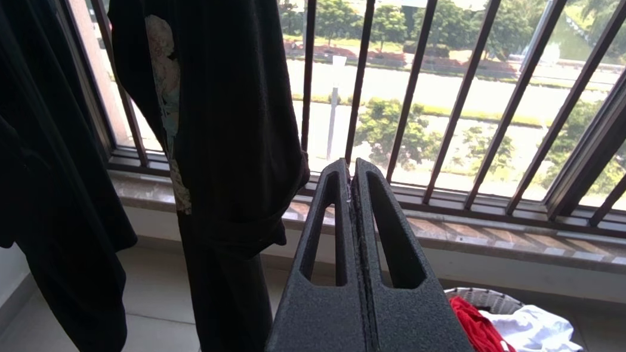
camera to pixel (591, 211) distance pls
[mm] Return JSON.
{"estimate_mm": 1201}
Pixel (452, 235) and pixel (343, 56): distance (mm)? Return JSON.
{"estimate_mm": 637}
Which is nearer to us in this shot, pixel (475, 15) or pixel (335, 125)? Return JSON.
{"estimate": "pixel (475, 15)"}
